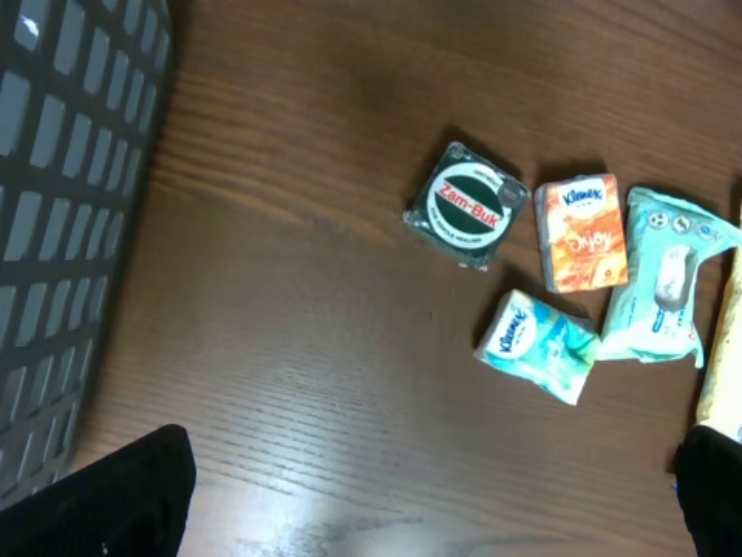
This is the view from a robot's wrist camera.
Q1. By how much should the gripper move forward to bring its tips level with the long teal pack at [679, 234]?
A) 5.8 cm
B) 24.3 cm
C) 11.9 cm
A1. B) 24.3 cm

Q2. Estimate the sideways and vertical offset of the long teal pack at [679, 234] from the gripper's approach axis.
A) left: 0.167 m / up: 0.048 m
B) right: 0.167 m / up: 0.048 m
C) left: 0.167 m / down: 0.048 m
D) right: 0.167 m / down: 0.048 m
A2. D) right: 0.167 m / down: 0.048 m

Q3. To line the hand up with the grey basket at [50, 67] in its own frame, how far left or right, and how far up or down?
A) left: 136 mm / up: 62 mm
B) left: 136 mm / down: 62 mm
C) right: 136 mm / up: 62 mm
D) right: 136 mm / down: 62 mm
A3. A) left: 136 mm / up: 62 mm

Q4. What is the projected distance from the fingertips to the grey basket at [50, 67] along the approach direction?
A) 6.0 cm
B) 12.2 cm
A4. B) 12.2 cm

